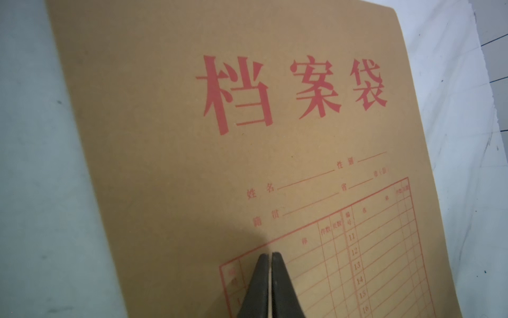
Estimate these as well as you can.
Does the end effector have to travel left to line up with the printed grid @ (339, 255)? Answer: no
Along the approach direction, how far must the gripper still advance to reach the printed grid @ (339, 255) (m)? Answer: Around 0.015 meters to go.
